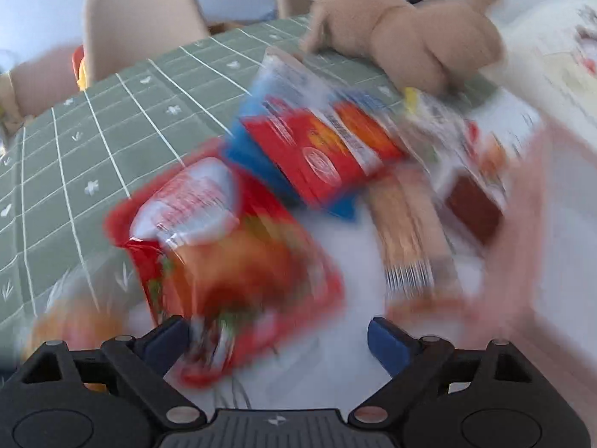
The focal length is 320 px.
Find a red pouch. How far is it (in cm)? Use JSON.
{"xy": [219, 255], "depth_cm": 15.2}
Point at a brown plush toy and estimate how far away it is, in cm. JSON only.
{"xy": [433, 45], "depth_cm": 23.1}
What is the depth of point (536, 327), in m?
0.089
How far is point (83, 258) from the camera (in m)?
0.188
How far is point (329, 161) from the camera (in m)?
0.184
